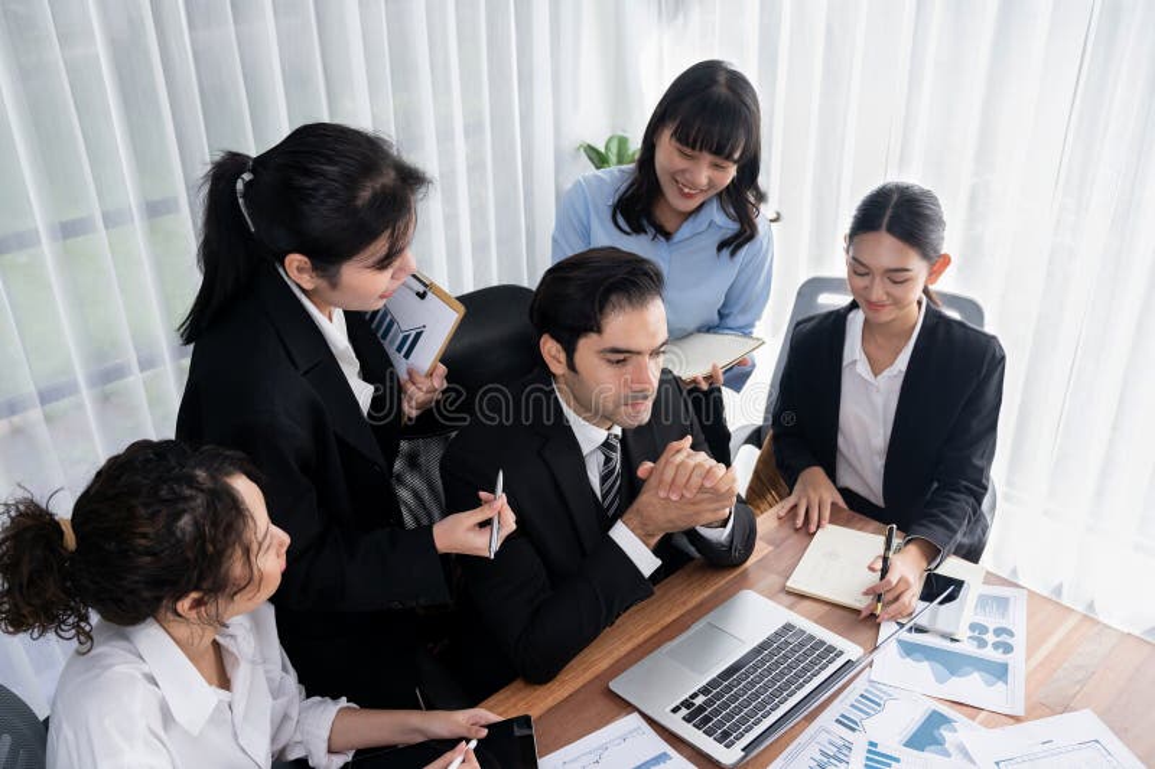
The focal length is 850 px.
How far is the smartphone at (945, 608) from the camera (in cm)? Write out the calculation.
Opposite edges: (941, 573), (941, 635)
Real span across the line of sight: about 11.2 cm
Span in pixels = 635 - 573 = 62 px
Distance = focal length * real span / span in pixels = 850 * 11.2 / 62 = 153.5 cm
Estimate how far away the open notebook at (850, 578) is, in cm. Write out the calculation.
Opposite edges: (801, 556), (974, 607)
Real span across the line of sight: about 34.6 cm
Span in pixels = sqrt((974 - 801)^2 + (607 - 556)^2) = 180 px
Distance = focal length * real span / span in pixels = 850 * 34.6 / 180 = 163.4 cm
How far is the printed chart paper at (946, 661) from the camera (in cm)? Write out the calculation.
Opposite edges: (872, 663), (1026, 663)
Real span across the line of sight: about 25.6 cm
Span in pixels = 1026 - 872 = 154 px
Distance = focal length * real span / span in pixels = 850 * 25.6 / 154 = 141.3 cm
